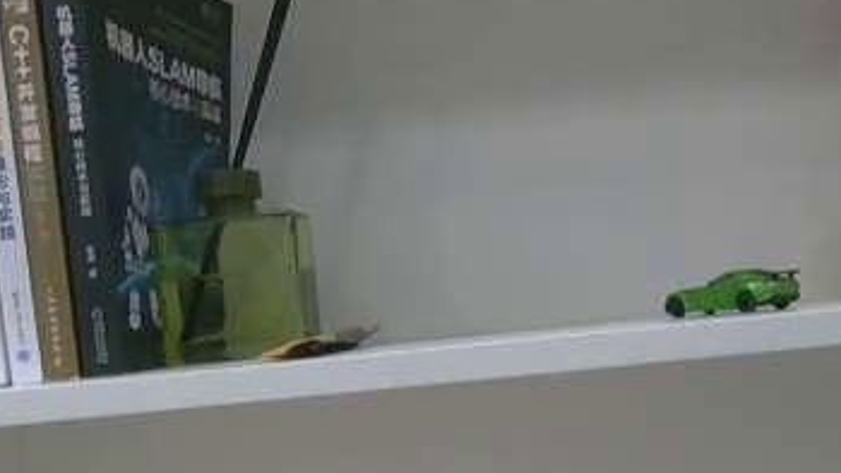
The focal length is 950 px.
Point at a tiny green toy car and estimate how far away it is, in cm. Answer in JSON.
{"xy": [746, 289], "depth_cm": 52.6}
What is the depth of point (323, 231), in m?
0.697
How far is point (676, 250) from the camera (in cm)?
69.6
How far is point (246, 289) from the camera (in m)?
0.575
